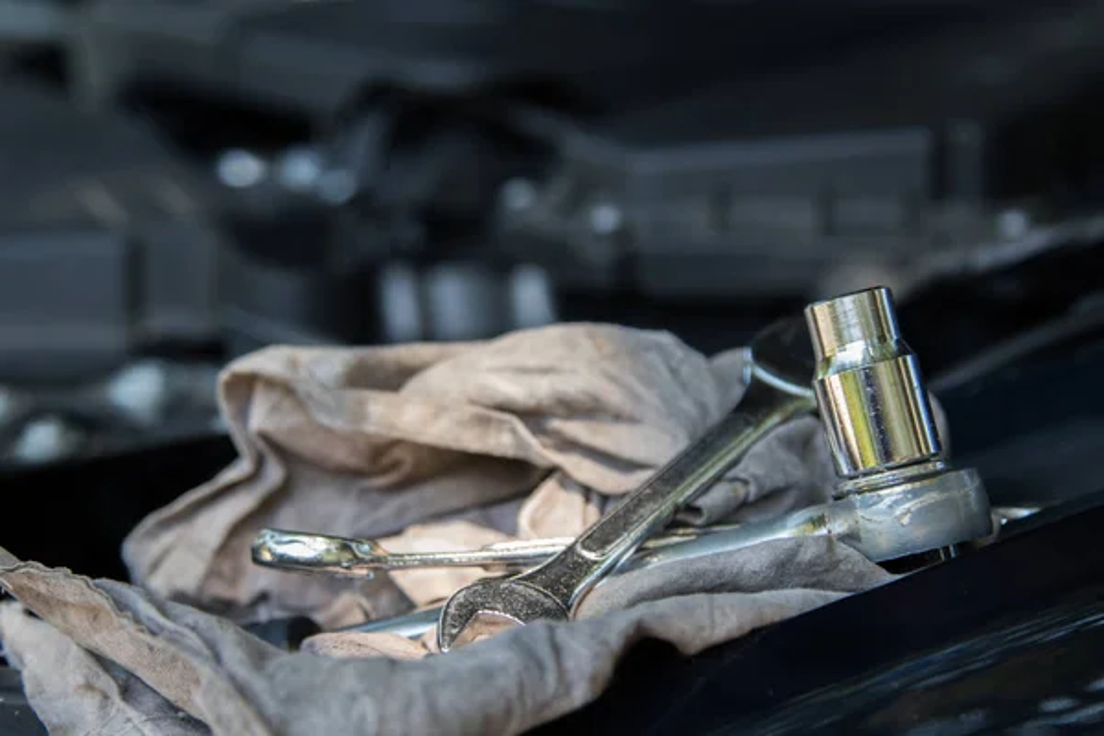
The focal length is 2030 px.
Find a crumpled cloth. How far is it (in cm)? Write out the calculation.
Pixel: (449, 462)
Opposite edges: (129, 540), (808, 418)
Apparent size = sqrt((808 - 129)^2 + (540 - 418)^2) = 690 px
Actual size ≈ 18.0 cm
Distance from the camera = focal length * actual size / apparent size = 2030 * 18.0 / 690 = 53.0 cm
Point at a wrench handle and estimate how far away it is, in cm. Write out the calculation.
Pixel: (665, 494)
Opposite edges: (547, 589), (790, 394)
Apparent size = sqrt((790 - 547)^2 + (589 - 394)^2) = 312 px
Actual size ≈ 7.5 cm
Distance from the camera = focal length * actual size / apparent size = 2030 * 7.5 / 312 = 48.8 cm
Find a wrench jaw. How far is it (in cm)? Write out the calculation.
Pixel: (494, 611)
Opposite edges: (440, 622), (554, 597)
Apparent size = sqrt((554 - 440)^2 + (622 - 597)^2) = 117 px
Actual size ≈ 2.6 cm
Distance from the camera = focal length * actual size / apparent size = 2030 * 2.6 / 117 = 45.1 cm
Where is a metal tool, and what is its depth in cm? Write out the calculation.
Pixel: (381, 558)
Opposite edges: (253, 558), (731, 529)
Apparent size = sqrt((731 - 253)^2 + (558 - 529)^2) = 479 px
Actual size ≈ 11.7 cm
Distance from the camera = focal length * actual size / apparent size = 2030 * 11.7 / 479 = 49.6 cm
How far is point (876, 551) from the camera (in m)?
0.458
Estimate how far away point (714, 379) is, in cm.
54.9
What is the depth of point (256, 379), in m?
0.535
